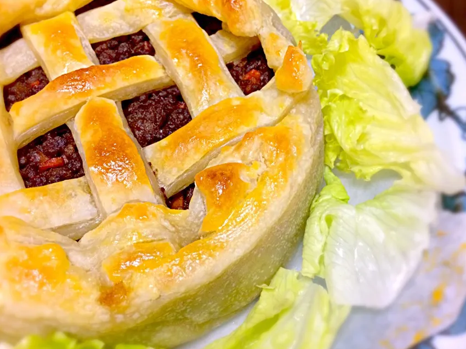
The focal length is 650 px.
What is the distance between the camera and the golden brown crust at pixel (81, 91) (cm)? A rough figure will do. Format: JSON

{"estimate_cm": 24}

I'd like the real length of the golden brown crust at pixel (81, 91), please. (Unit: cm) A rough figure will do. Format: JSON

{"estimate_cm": 6}

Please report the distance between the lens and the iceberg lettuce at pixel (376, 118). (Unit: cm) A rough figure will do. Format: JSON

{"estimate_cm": 26}

